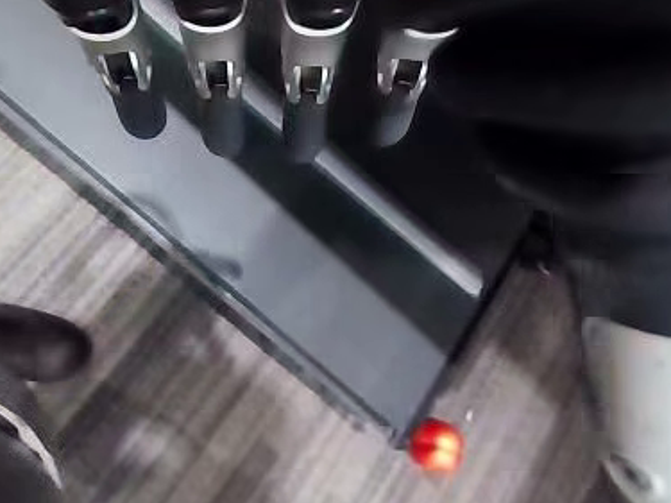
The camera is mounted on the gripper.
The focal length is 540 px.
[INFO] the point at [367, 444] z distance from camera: 60.3 cm
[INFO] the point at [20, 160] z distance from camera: 51.4 cm
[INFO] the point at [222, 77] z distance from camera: 14.4 cm
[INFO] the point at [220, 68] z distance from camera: 14.0 cm
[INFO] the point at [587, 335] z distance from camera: 10.7 cm
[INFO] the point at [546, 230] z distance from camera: 68.5 cm
